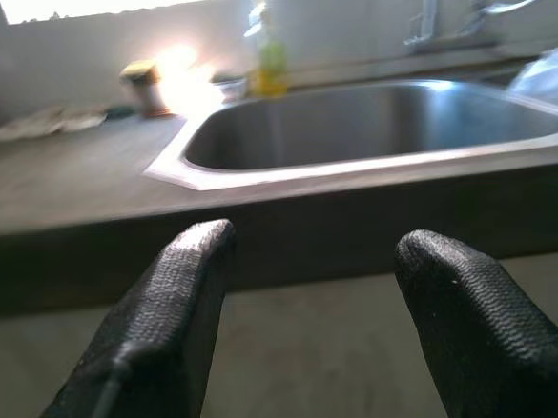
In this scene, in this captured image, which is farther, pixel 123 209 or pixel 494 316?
pixel 123 209

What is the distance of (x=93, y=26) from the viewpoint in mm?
779

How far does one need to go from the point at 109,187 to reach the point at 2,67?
666 mm

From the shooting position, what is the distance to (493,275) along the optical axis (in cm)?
7.0

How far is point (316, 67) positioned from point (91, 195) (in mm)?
591

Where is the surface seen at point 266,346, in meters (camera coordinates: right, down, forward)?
(-0.012, 0.135, 0.385)

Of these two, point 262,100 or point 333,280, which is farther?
point 262,100

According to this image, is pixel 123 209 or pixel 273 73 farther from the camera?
pixel 273 73

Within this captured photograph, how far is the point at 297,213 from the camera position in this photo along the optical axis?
0.973 ft

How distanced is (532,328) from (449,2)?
0.874m

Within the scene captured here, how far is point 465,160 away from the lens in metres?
0.312

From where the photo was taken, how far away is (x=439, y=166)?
12.10 inches

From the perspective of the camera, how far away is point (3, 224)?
0.314 m

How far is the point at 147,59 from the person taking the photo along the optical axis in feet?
2.607

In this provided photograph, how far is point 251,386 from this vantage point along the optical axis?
0.411 meters

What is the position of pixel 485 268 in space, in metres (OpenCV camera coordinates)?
(0.039, 0.011, 0.072)

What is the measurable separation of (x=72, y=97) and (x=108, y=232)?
662 mm

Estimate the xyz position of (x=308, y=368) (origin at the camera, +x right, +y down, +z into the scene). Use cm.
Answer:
(3.1, 16.5, 40.2)

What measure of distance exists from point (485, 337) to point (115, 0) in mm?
973

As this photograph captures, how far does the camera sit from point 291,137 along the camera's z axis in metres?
0.784

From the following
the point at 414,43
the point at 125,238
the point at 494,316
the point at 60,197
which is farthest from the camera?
the point at 414,43

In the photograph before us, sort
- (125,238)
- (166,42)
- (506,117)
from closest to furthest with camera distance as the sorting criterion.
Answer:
(125,238) < (506,117) < (166,42)

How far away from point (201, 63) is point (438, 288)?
806 mm
